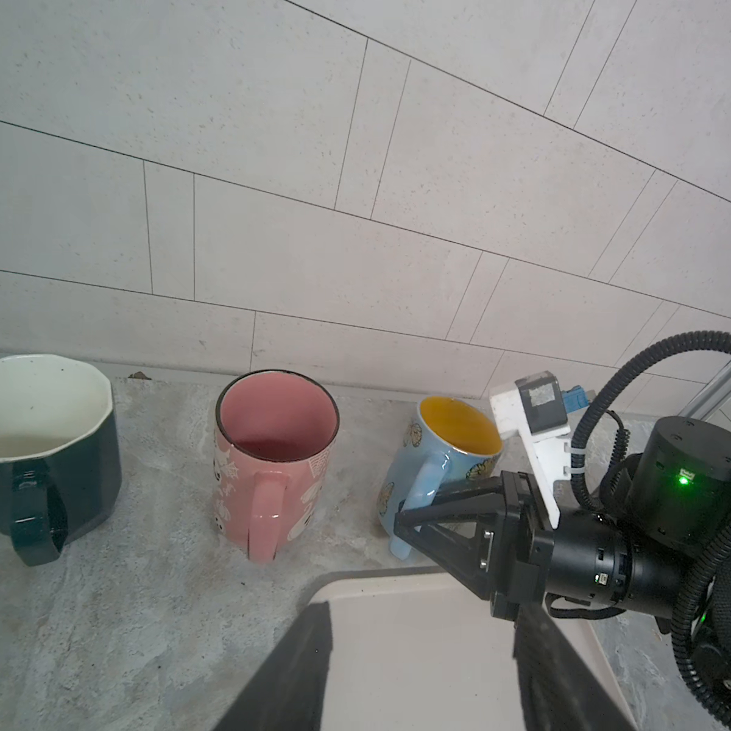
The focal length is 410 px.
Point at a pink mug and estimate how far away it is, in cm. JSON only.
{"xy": [277, 415], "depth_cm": 34.2}
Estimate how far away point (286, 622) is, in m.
0.316
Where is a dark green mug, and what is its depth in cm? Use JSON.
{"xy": [17, 420], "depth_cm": 28.0}
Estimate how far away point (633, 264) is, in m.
0.542
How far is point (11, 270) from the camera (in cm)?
36.9
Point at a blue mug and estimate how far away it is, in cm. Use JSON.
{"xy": [435, 448], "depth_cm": 33.0}
